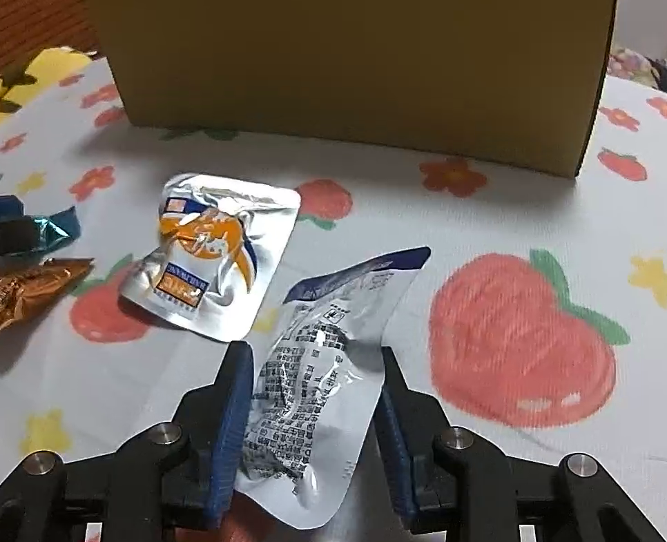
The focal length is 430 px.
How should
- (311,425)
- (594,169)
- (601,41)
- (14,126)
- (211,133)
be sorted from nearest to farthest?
(311,425) → (601,41) → (594,169) → (211,133) → (14,126)

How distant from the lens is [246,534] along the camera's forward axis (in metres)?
0.104

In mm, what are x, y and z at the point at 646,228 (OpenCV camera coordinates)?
(160, -19, 172)

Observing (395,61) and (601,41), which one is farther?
(395,61)

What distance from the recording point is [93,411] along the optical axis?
0.131 meters

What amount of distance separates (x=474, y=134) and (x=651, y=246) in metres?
0.109

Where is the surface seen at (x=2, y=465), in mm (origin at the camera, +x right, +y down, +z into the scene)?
(-124, 77, 112)

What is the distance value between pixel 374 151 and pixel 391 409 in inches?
6.63

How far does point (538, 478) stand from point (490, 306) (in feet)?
0.298

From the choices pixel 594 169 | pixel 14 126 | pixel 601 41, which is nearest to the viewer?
pixel 601 41

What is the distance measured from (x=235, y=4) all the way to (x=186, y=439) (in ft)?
0.665

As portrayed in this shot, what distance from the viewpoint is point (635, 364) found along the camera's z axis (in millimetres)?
128

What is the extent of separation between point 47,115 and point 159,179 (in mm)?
229

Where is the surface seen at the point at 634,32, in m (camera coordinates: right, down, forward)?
(1.505, -1.127, 1.440)

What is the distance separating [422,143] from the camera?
0.219 m

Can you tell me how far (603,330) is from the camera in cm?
14.0

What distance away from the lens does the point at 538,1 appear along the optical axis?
140 mm

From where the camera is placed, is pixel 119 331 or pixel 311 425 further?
pixel 119 331

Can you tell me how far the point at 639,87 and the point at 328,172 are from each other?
0.313m

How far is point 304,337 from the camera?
113 millimetres

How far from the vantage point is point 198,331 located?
0.153 m

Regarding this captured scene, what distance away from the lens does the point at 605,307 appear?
5.76 inches

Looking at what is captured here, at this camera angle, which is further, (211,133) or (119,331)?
(211,133)
